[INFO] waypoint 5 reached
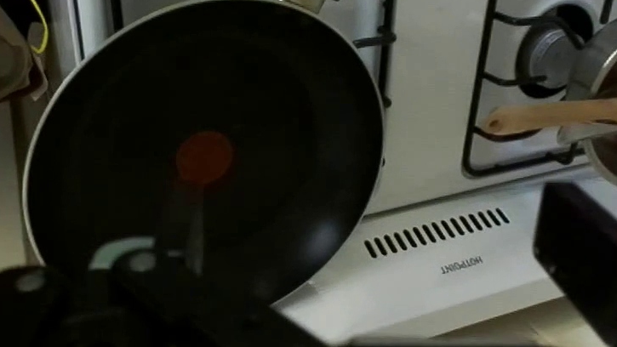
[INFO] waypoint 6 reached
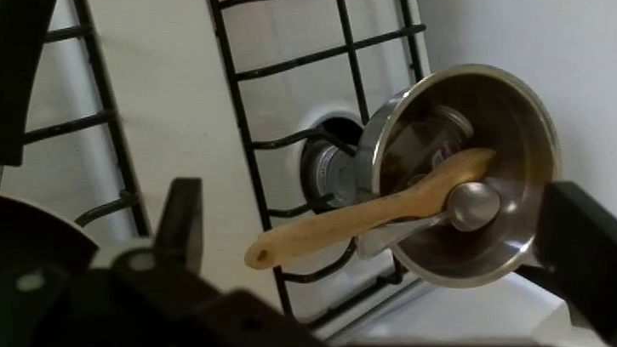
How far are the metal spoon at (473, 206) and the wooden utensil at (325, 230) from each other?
approx. 7.9 inches
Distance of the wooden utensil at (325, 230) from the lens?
approx. 15.7 inches
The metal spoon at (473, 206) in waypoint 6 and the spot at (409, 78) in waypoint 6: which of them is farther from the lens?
the spot at (409, 78) in waypoint 6
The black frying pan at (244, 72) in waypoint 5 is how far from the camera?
approx. 17.6 inches
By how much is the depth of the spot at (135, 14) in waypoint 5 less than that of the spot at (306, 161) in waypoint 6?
4.9 inches
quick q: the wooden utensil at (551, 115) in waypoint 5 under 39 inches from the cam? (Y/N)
Y
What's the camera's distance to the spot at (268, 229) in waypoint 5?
approx. 21.4 inches
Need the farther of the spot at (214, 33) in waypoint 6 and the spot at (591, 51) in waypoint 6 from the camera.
the spot at (591, 51) in waypoint 6
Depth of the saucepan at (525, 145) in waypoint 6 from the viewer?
approx. 21.6 inches
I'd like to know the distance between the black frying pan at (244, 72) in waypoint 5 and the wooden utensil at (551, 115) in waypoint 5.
approx. 9.3 inches
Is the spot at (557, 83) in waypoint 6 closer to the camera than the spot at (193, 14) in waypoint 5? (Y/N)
N
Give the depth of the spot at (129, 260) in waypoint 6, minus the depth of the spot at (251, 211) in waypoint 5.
-16.4 inches
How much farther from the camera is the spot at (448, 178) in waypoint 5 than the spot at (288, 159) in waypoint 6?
4.6 inches
